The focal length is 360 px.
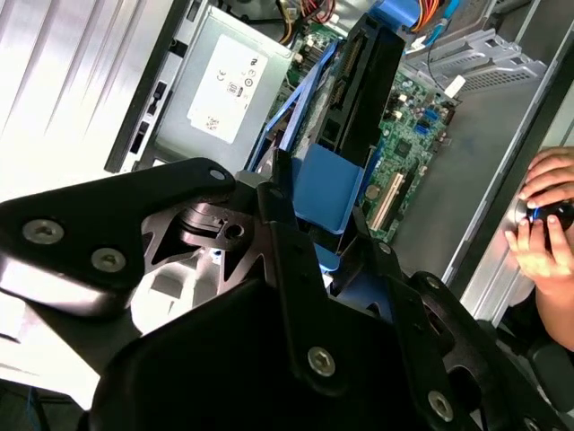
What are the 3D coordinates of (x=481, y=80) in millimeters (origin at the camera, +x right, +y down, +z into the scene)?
(243, -166, 436)

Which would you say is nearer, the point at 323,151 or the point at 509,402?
the point at 509,402

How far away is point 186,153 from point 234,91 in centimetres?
6.6

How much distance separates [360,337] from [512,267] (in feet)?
2.049

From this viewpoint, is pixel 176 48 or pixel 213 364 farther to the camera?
pixel 176 48

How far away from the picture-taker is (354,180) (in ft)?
0.451

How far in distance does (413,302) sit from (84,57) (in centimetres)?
45.7

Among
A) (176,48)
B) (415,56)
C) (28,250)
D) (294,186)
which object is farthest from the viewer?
(415,56)

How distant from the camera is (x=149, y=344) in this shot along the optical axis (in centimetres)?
6.1

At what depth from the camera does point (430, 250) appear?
413mm

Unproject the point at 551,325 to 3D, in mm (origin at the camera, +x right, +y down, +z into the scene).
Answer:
(497, 207, 654)

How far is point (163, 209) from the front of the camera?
3.45 inches

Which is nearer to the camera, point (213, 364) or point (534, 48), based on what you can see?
point (213, 364)

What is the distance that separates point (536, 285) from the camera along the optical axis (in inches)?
23.10

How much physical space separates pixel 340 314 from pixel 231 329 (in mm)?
29

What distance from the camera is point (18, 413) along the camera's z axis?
1.267 meters

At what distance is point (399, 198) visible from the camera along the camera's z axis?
502mm

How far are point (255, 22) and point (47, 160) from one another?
29.9 centimetres

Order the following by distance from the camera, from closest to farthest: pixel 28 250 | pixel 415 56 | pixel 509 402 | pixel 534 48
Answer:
1. pixel 28 250
2. pixel 509 402
3. pixel 534 48
4. pixel 415 56

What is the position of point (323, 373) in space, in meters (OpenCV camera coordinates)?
(0.007, 0.028, 0.063)

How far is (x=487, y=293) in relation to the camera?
58.3cm

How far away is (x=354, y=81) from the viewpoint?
0.150m

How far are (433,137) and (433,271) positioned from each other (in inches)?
8.27
